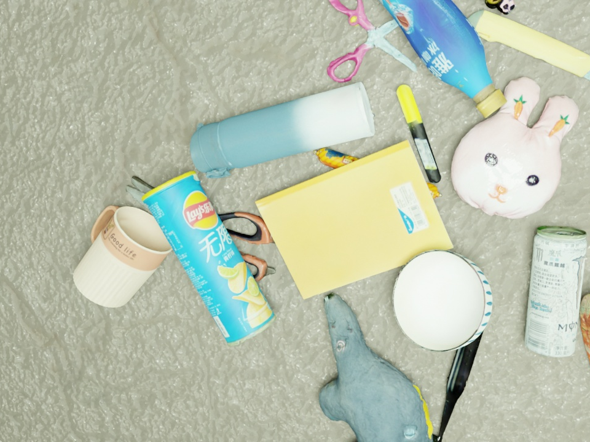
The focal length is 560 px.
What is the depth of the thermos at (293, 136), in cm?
67.1
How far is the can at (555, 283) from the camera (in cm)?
66.1
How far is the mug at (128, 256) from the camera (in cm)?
73.0
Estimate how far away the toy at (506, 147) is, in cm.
64.2
